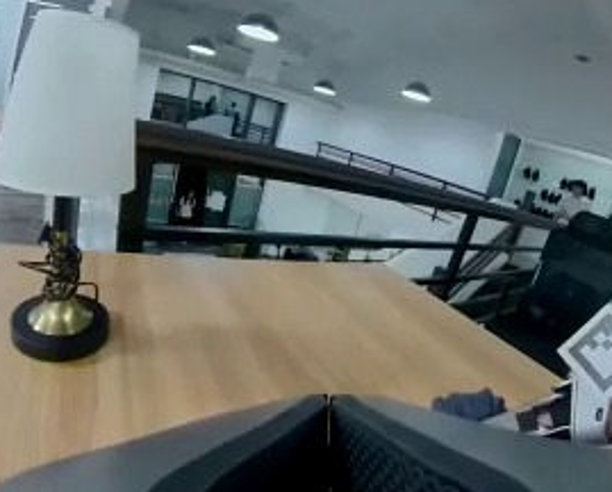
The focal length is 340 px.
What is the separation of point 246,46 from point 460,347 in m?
6.632

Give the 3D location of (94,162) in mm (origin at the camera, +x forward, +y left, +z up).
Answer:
(292, 200, 77)

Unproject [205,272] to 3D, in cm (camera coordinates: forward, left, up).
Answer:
(68.1, 20.1, -5.3)

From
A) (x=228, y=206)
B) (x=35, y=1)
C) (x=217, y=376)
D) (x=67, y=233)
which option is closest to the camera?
(x=67, y=233)

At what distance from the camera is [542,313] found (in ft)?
5.592

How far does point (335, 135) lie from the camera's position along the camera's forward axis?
6814 mm

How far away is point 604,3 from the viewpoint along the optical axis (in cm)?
235.0

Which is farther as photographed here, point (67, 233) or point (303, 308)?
point (303, 308)

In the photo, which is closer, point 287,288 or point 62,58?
point 62,58

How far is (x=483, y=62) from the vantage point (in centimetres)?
464.8

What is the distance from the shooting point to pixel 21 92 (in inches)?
9.84

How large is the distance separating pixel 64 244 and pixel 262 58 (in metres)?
6.460

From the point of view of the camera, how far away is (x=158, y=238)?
75.3 cm

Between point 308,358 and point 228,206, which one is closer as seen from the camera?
point 308,358

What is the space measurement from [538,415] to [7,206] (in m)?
3.484

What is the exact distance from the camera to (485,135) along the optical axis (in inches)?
205.49

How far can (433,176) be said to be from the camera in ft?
19.326

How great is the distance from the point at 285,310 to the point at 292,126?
7089mm

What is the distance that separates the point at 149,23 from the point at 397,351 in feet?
22.501

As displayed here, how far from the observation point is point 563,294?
5.327 ft

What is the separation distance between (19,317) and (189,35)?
6.779 m

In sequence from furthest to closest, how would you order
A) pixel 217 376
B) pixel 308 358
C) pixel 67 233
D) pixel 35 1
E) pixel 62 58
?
pixel 35 1 > pixel 308 358 > pixel 217 376 > pixel 67 233 > pixel 62 58

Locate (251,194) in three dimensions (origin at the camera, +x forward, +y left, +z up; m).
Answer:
(8.163, 1.315, 1.227)
